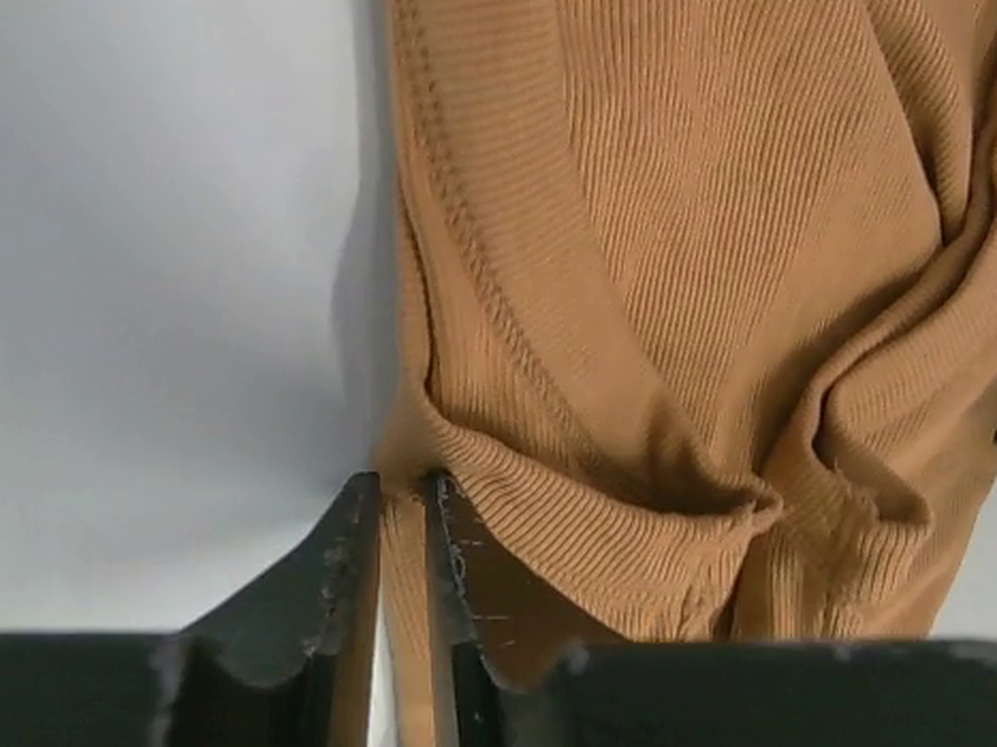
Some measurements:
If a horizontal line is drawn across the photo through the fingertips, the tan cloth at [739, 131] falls above it.
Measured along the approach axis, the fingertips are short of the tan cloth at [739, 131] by 5 cm.
